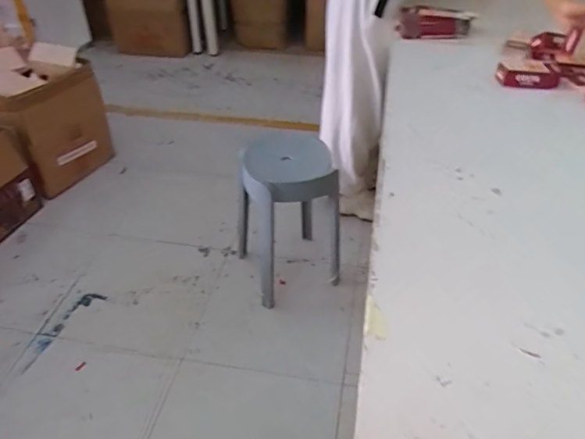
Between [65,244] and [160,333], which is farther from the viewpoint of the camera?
[65,244]

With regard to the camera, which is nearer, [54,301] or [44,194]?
[54,301]

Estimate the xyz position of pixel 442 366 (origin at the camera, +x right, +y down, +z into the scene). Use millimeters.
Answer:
(154, 152, 487)

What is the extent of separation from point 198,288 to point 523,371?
1180 millimetres

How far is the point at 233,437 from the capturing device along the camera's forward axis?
1.18m

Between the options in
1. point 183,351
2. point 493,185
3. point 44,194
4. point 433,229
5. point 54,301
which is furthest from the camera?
point 44,194

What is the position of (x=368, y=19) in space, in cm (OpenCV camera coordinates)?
(21.2, -55.9, 132.7)

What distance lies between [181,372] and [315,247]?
59.2 centimetres

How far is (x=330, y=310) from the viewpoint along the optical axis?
141.5cm

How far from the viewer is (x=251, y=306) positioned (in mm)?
1459

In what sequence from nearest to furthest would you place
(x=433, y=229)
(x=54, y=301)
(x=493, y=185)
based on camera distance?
(x=433, y=229) < (x=493, y=185) < (x=54, y=301)

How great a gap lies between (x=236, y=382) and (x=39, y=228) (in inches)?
40.18

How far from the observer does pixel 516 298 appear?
1.849 ft

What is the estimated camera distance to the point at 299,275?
1.56 meters

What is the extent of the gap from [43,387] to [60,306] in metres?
0.28

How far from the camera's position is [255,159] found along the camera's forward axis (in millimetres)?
1333

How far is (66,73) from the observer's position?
1.80 m

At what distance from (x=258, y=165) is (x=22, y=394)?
0.87m

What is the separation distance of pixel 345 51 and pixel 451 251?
3.330ft

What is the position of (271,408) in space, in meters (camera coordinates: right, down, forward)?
(-0.054, 0.481, 1.207)

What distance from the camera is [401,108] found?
0.89 metres

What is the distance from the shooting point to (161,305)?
1476mm

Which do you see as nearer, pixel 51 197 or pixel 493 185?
pixel 493 185
